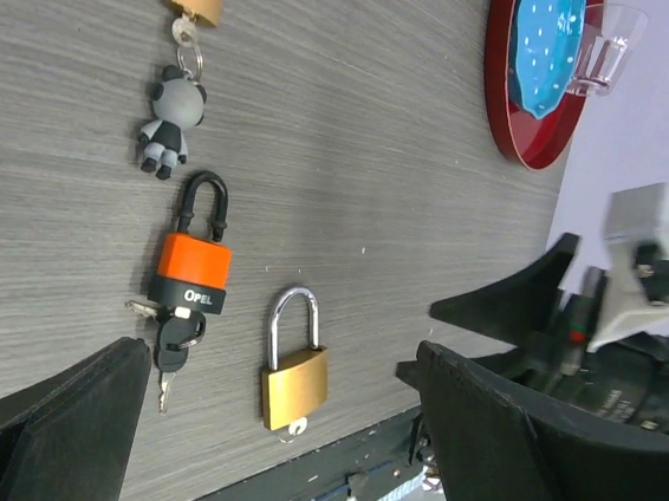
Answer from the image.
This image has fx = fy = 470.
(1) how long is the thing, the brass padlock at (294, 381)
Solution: 11.1 cm
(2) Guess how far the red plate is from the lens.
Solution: 62.7 cm
